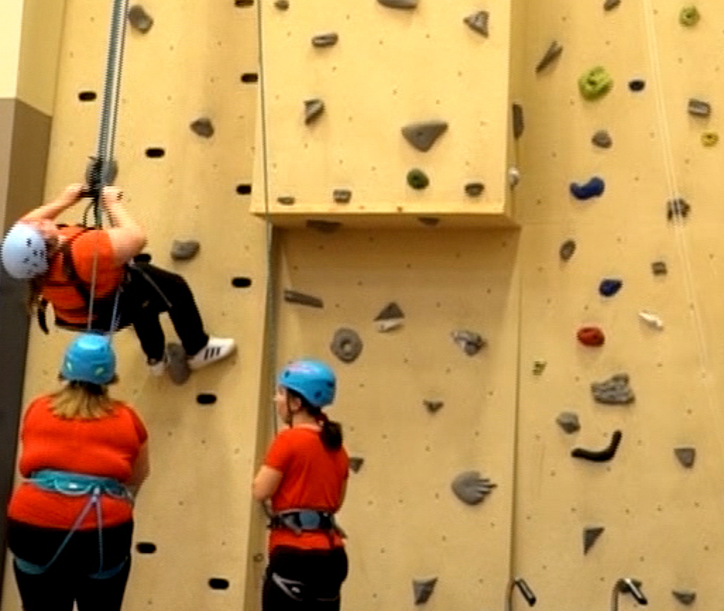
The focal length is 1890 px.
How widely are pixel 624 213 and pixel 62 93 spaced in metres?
2.18

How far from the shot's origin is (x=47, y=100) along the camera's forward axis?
7098mm

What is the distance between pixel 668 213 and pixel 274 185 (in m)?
1.38

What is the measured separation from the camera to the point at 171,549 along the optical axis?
6683mm

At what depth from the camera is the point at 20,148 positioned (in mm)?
6842

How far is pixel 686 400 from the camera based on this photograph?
21.3 feet

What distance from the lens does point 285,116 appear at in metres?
6.57

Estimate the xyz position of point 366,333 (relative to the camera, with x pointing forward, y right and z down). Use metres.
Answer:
(6.69, 0.01, 0.10)

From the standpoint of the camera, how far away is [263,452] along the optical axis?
263 inches

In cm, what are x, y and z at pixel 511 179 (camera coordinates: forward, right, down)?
(645, 51, -43)

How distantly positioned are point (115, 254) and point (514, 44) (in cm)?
156

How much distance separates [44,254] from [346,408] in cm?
122

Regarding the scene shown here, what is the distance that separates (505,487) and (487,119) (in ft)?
4.12

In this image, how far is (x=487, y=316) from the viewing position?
663 cm

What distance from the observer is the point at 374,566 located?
21.6ft

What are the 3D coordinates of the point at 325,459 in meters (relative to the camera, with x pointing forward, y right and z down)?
(5.60, -0.11, 0.45)

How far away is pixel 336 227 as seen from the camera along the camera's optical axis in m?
6.75

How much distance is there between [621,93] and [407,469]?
1.53 metres
